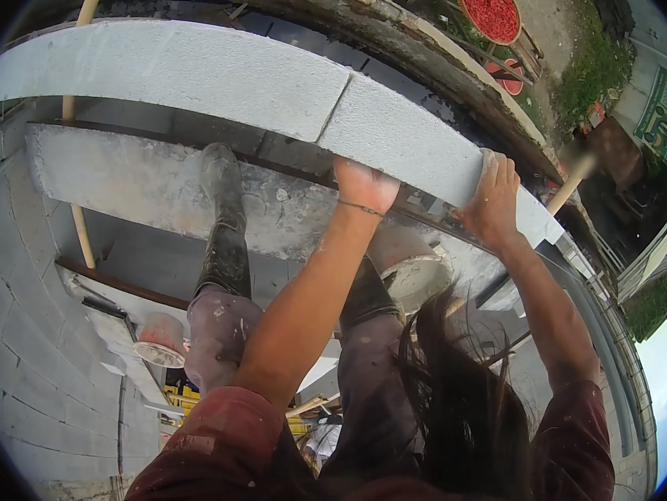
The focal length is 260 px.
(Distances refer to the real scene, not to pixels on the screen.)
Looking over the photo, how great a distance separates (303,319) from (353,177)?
0.189m

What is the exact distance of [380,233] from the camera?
2.701 ft

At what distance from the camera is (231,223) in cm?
52.9

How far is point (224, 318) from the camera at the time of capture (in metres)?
0.348

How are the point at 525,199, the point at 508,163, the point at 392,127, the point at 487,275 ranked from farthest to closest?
1. the point at 487,275
2. the point at 525,199
3. the point at 508,163
4. the point at 392,127

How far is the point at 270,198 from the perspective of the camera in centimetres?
69.1

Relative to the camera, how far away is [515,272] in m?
0.311

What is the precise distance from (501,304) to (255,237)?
133.4cm

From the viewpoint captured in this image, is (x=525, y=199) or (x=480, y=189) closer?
(x=480, y=189)

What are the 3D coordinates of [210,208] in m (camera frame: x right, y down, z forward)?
(-0.356, -0.120, 0.675)

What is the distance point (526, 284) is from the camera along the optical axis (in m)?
0.293

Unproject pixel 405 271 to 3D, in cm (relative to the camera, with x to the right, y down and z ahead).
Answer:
(22.9, 6.7, 79.8)

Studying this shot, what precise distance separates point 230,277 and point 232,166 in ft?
0.947

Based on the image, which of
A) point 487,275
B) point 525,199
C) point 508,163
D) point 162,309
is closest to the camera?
point 508,163

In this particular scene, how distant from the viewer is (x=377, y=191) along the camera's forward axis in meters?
0.337

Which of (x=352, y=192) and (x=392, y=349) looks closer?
(x=352, y=192)

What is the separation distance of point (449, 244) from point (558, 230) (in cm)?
59.8

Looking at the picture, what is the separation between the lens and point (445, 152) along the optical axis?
308 mm

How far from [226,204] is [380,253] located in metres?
0.468

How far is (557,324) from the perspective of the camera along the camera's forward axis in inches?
9.71

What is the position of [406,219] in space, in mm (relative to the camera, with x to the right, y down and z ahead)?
(240, -104, 825)

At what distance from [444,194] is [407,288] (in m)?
0.550

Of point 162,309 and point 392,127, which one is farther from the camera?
point 162,309
